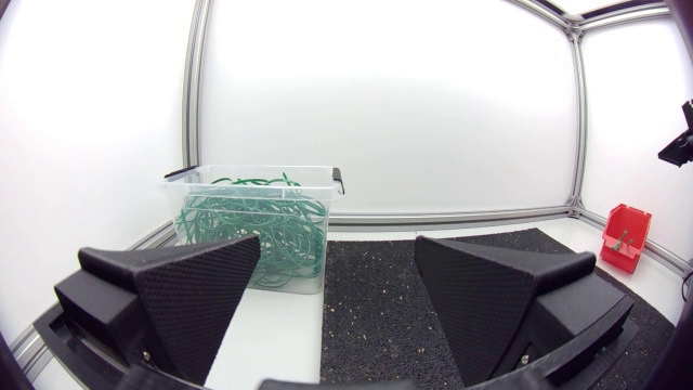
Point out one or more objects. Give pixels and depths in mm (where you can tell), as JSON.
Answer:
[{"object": "bin", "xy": [255, 226], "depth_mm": 314}, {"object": "red box", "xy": [626, 235]}]

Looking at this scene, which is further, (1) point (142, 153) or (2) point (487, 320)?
(1) point (142, 153)

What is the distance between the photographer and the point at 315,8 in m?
0.545

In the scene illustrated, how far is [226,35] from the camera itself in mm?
553

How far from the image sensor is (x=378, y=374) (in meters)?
0.189

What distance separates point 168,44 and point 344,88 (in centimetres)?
46.4

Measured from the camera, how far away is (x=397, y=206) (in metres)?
0.649

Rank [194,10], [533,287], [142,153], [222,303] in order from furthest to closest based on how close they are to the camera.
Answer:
1. [194,10]
2. [142,153]
3. [222,303]
4. [533,287]

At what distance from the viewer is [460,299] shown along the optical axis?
6.6 centimetres

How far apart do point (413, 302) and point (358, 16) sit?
0.655m

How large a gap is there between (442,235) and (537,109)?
1.815 ft

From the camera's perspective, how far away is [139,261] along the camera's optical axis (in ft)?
0.145

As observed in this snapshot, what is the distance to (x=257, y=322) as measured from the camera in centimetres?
27.4

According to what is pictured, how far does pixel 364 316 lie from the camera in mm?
284

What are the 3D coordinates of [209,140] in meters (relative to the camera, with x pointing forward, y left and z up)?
(0.608, 0.349, 0.100)

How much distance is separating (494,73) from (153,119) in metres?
0.911

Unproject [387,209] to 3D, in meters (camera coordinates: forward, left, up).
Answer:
(0.650, -0.137, -0.089)

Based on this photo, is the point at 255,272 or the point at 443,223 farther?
the point at 443,223
